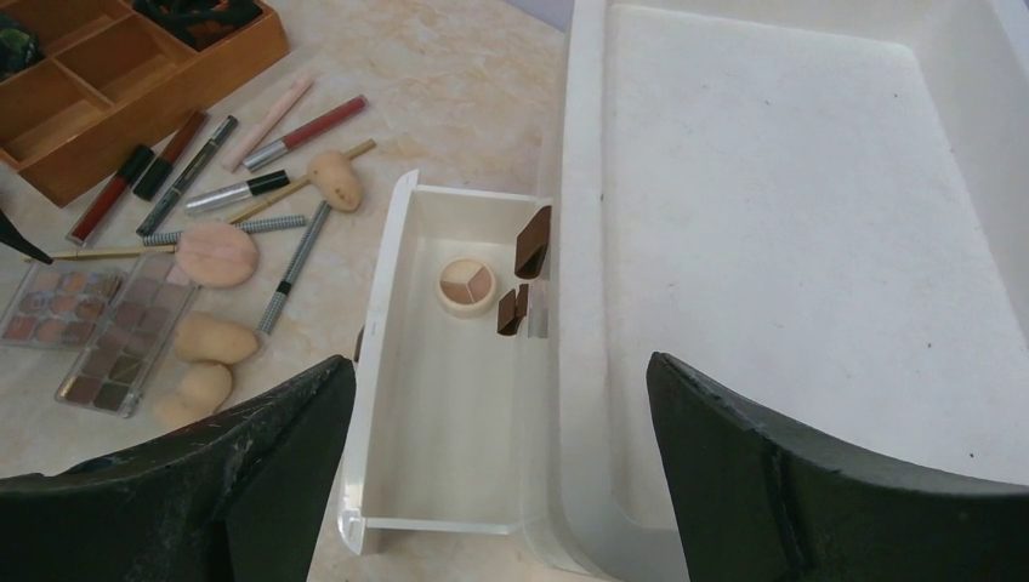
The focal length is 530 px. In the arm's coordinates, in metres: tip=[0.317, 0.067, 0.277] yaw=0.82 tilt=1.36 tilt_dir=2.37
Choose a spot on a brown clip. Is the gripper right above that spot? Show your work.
Brown clip: pixel (534, 237)
Going straight down, the gripper lands at: (463, 493)
Offset right in the image ≈ 0.021 m
Offset up in the image ≈ 0.083 m
Image right, in the arm's axes = (cos(yaw), sin(yaw)) = (cos(0.82), sin(0.82)) = (0.682, 0.731)
Image up, in the arm's axes = (-sin(yaw), cos(yaw)) = (-0.731, 0.682)
Move = offset right × image right + offset up × image up = 0.021 × (0.682, 0.731) + 0.083 × (-0.731, 0.682) = (-0.046, 0.072) m
New position = tip + move = (0.317, 0.067) + (-0.046, 0.072) = (0.271, 0.139) m
Length of the move = √((-0.046)² + 0.072²) = 0.085 m
Lined up (within 0.02 m)? 0.085 ≥ 0.02, so no
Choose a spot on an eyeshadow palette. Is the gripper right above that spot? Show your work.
Eyeshadow palette: pixel (104, 382)
Going straight down, the gripper lands at: (463, 493)
Offset right in the image ≈ -0.268 m
Offset up in the image ≈ 0.072 m
Image right, in the arm's axes = (cos(yaw), sin(yaw)) = (cos(0.82), sin(0.82)) = (0.682, 0.731)
Image up, in the arm's axes = (-sin(yaw), cos(yaw)) = (-0.731, 0.682)
Move = offset right × image right + offset up × image up = -0.268 × (0.682, 0.731) + 0.072 × (-0.731, 0.682) = (-0.235, -0.147) m
New position = tip + move = (0.317, 0.067) + (-0.235, -0.147) = (0.082, -0.080) m
Length of the move = √((-0.235)² + (-0.147)²) = 0.277 m
Lined up (within 0.02 m)? 0.277 ≥ 0.02, so no
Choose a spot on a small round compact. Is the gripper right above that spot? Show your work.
Small round compact: pixel (466, 290)
Going straight down, the gripper lands at: (463, 493)
Offset right in the image ≈ -0.005 m
Offset up in the image ≈ 0.152 m
Image right, in the arm's axes = (cos(yaw), sin(yaw)) = (cos(0.82), sin(0.82)) = (0.682, 0.731)
Image up, in the arm's axes = (-sin(yaw), cos(yaw)) = (-0.731, 0.682)
Move = offset right × image right + offset up × image up = -0.005 × (0.682, 0.731) + 0.152 × (-0.731, 0.682) = (-0.115, 0.100) m
New position = tip + move = (0.317, 0.067) + (-0.115, 0.100) = (0.202, 0.167) m
Length of the move = √((-0.115)² + 0.100²) = 0.152 m
Lined up (within 0.02 m)? 0.152 ≥ 0.02, so no
